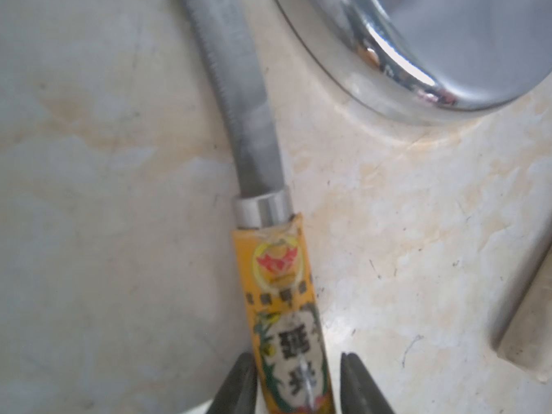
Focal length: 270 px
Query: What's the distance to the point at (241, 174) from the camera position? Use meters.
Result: 0.081 m
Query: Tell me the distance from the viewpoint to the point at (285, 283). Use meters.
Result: 0.075 m
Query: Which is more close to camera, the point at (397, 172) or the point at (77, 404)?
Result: The point at (77, 404)
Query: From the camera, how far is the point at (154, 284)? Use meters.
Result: 0.077 m
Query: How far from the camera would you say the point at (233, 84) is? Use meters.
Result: 0.075 m
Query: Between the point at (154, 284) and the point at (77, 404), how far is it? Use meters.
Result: 0.035 m
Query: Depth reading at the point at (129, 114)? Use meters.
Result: 0.070 m
